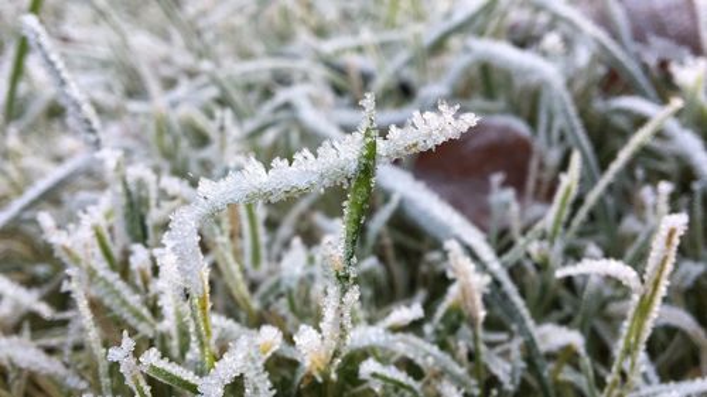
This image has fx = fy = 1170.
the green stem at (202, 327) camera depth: 16.6 centimeters
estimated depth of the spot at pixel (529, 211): 24.5 centimeters
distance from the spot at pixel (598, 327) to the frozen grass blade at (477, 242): 3.1 centimeters
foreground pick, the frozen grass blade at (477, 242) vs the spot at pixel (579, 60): The frozen grass blade at (477, 242)
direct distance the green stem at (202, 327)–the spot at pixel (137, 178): 4.8 centimeters
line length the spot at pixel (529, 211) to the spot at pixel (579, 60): 5.5 centimeters
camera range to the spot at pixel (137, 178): 20.5 centimeters
